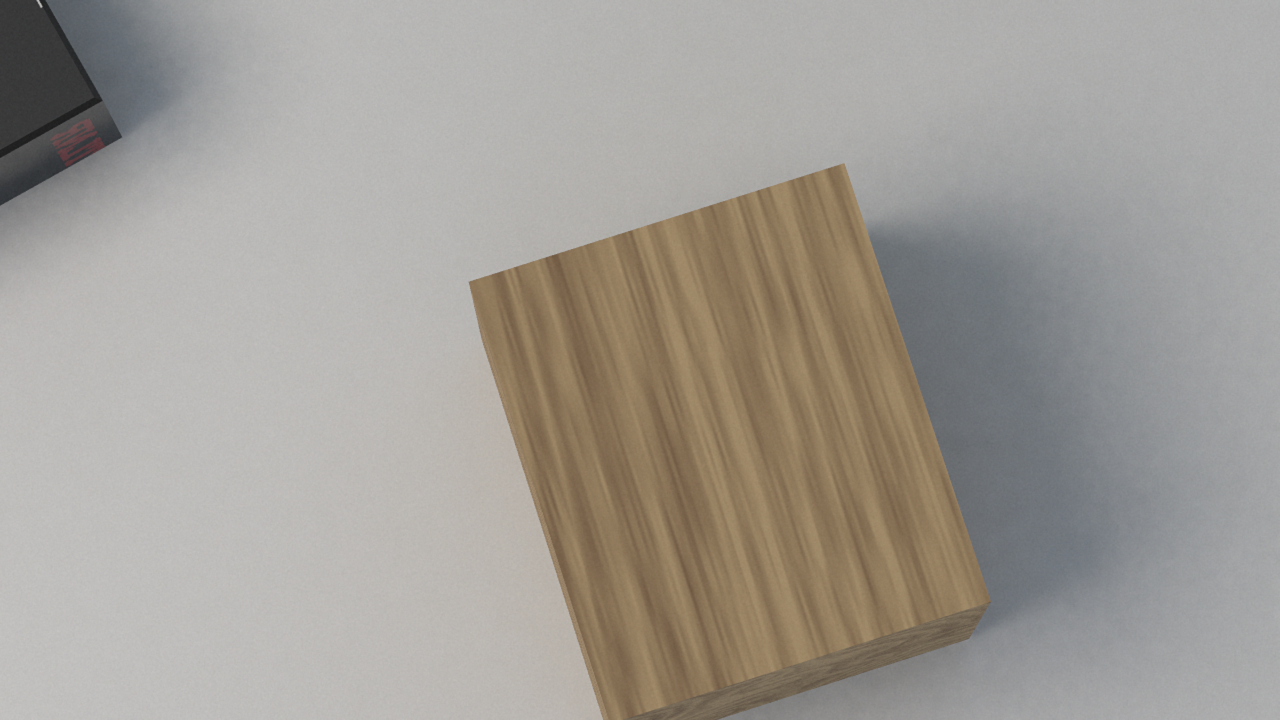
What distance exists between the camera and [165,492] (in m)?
0.662

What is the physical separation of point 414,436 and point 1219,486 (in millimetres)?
111

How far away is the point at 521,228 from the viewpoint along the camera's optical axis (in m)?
0.668

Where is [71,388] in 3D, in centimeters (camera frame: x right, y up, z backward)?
(-7.8, -0.4, -66.4)

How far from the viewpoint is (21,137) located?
2.114 ft

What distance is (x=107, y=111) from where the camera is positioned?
0.652 meters

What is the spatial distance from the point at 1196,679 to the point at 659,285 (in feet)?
0.320

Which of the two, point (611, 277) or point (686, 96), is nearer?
point (611, 277)

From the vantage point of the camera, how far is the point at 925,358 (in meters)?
0.664

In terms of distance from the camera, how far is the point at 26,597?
66.0 cm

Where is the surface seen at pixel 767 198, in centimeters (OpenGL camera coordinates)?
(1.6, 2.1, -62.2)

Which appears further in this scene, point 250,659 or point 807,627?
point 250,659

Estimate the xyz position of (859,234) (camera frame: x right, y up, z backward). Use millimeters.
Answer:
(28, 16, -621)

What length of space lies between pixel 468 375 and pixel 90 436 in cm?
5.3

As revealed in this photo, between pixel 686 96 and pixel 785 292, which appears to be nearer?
pixel 785 292

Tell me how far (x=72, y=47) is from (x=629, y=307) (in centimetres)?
8.7

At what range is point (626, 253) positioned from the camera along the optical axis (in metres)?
0.621

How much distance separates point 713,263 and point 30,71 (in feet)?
0.321

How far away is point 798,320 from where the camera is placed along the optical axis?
62.0 centimetres

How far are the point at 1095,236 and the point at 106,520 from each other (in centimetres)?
14.2

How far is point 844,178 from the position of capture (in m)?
0.623
